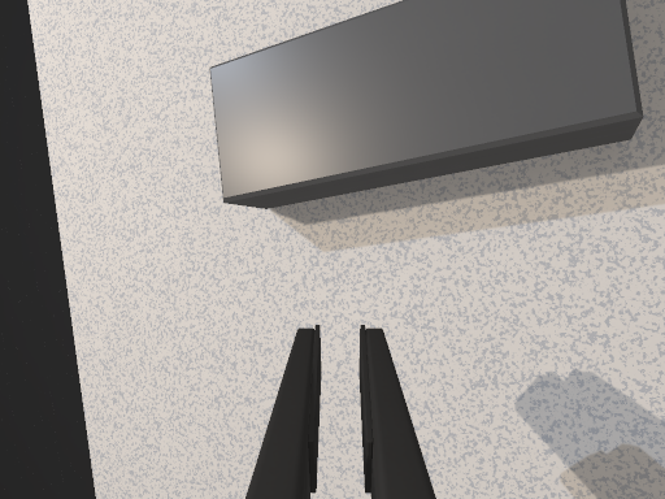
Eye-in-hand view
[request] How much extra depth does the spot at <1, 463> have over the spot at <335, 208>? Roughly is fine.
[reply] Something like 49 in.
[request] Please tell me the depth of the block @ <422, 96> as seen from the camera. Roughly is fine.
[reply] That's 5 in.
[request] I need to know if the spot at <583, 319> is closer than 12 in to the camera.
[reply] Yes.
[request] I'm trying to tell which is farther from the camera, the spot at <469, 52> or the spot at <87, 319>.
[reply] That would be the spot at <87, 319>.
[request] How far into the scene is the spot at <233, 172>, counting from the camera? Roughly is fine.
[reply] 6 in.
